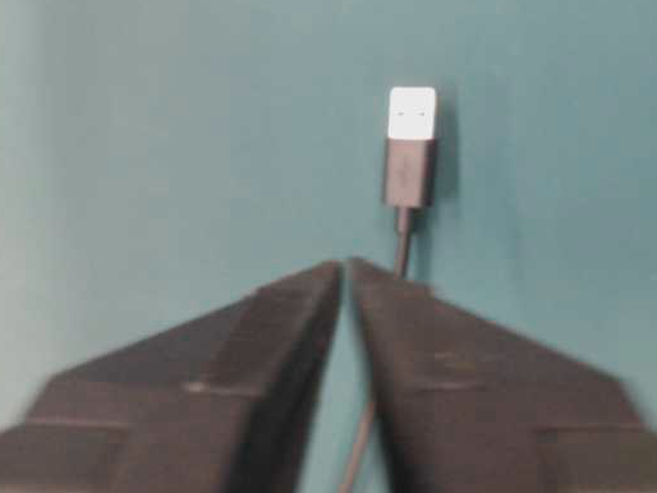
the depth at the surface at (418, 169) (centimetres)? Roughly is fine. 21 centimetres
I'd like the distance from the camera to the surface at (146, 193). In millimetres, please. 239 millimetres
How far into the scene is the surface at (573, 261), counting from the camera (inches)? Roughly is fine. 8 inches
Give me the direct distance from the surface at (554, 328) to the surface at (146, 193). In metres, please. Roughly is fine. 0.12 metres
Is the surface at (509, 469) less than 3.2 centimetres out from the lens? no
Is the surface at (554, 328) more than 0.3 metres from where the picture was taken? no
